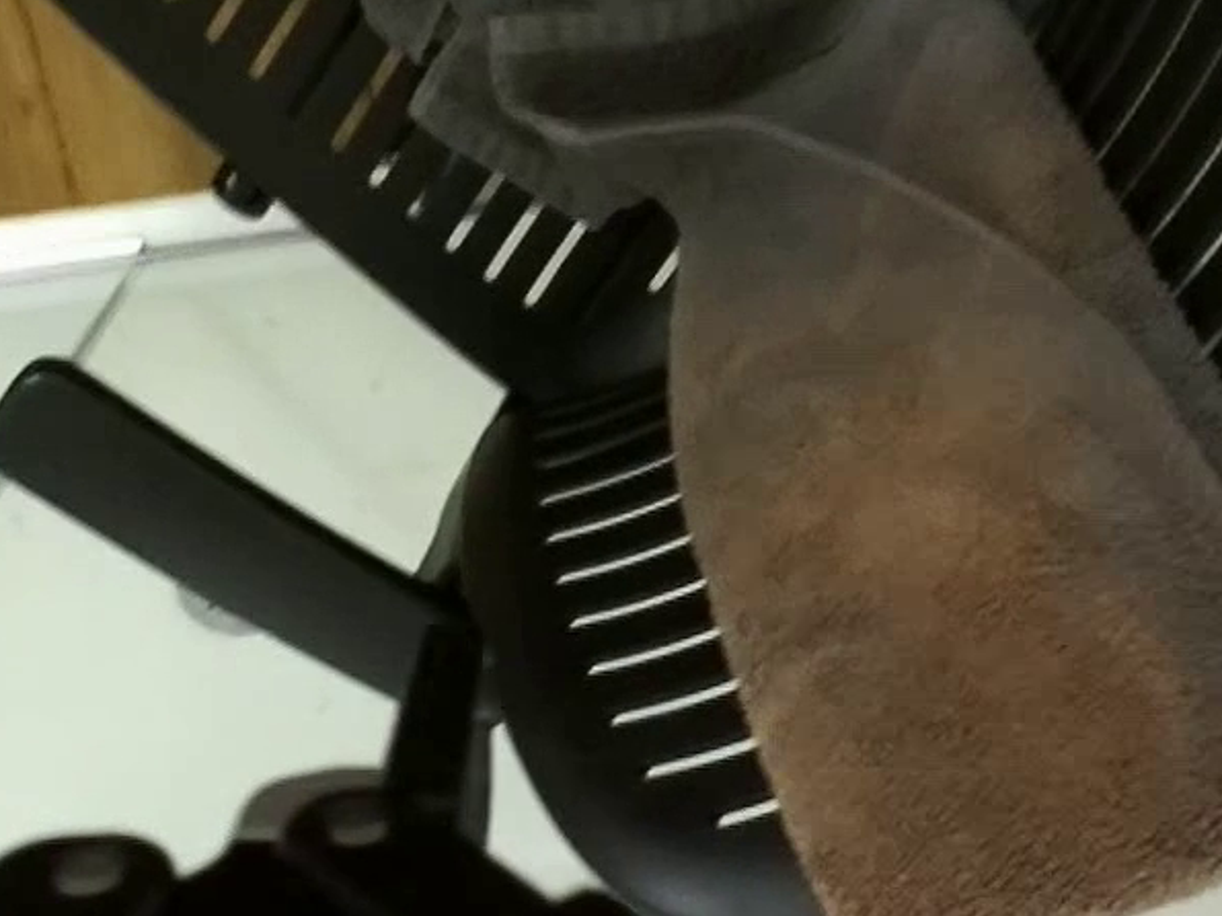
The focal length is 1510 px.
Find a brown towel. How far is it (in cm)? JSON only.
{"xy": [1027, 588], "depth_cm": 47.5}
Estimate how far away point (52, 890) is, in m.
0.105
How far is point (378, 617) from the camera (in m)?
0.646
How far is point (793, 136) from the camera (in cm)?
68.3
